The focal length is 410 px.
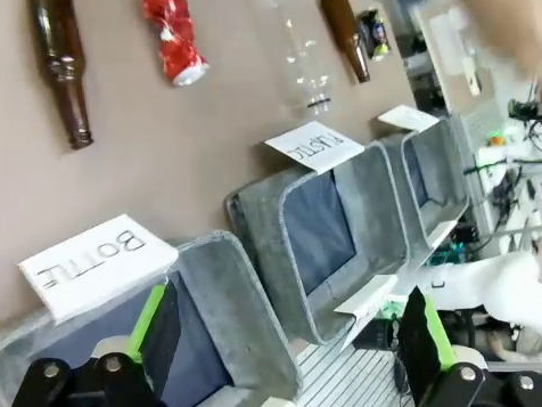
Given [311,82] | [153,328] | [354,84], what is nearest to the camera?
[153,328]

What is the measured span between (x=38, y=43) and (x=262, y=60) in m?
0.362

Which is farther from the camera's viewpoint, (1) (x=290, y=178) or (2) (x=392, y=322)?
(2) (x=392, y=322)

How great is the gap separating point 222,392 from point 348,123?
1.768 ft

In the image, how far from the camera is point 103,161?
1.429 ft

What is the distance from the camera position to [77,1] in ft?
1.393

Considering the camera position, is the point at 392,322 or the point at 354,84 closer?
the point at 354,84

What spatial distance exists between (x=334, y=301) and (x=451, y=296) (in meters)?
0.434

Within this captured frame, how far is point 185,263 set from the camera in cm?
47.8

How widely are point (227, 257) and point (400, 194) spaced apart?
0.416 meters

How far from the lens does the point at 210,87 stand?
557 millimetres

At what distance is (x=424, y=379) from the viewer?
0.109m

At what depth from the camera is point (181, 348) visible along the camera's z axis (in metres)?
0.467

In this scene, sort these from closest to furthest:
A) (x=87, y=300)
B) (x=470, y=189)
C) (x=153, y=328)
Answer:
1. (x=153, y=328)
2. (x=87, y=300)
3. (x=470, y=189)

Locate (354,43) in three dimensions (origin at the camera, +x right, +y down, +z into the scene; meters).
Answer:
(0.169, -0.319, 0.777)

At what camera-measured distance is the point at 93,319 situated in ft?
1.306

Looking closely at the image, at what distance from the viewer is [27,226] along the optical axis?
1.206 ft

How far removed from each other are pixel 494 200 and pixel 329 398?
1580 millimetres

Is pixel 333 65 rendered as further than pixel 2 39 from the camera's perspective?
Yes

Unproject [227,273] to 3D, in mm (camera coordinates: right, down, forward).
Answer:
(-49, 79, 462)

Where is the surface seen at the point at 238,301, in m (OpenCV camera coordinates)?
(-0.037, 0.114, 0.470)

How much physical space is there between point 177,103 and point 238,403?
387mm

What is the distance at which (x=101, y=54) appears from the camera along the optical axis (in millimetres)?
444
